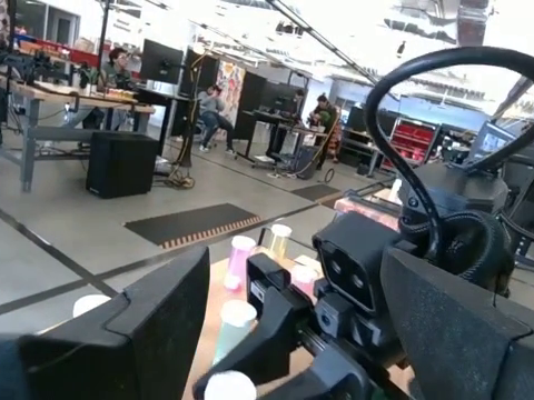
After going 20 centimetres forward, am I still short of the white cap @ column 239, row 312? No
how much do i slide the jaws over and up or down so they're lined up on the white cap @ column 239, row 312 Roughly 3.5 centimetres to the left and 12.4 centimetres down.
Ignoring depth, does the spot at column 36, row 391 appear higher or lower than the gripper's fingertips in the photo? In the photo, the spot at column 36, row 391 appears lower than the gripper's fingertips.
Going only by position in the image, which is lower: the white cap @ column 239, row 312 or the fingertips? The white cap @ column 239, row 312 is lower in the image.
